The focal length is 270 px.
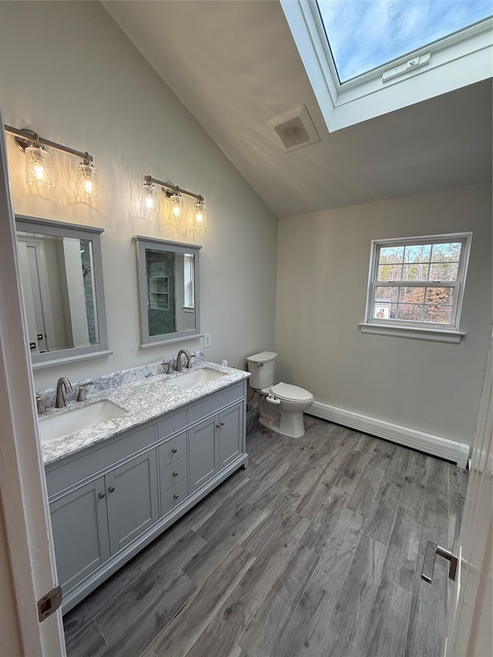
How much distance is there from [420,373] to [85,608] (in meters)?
2.69

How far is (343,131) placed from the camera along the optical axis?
1.79 m

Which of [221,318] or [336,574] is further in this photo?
[221,318]

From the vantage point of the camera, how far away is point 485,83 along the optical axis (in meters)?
1.38

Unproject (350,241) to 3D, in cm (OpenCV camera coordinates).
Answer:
(100, -84, 260)

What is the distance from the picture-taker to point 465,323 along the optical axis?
2.12 meters

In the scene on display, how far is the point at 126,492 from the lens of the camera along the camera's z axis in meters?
1.36

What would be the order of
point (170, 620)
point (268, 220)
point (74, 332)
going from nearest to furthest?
1. point (170, 620)
2. point (74, 332)
3. point (268, 220)

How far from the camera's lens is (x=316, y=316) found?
289 centimetres

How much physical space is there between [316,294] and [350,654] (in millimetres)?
2470

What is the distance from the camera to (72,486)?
3.78 feet

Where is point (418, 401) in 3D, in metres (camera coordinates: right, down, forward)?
(1.53, 0.65, 2.39)

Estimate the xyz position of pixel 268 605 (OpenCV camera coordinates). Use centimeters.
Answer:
(10, 130, 125)

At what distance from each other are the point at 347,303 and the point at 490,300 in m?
1.06

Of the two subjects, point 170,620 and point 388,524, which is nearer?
point 170,620

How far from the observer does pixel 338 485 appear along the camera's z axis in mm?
2000

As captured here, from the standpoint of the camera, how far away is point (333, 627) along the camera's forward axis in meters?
1.18

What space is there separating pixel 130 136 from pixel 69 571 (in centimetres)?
231

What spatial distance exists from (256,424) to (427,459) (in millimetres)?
1551

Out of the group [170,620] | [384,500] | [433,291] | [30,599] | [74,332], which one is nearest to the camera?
[30,599]

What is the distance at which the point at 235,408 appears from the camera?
6.54 feet

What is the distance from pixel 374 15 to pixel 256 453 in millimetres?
2998

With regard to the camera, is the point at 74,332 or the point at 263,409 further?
the point at 263,409
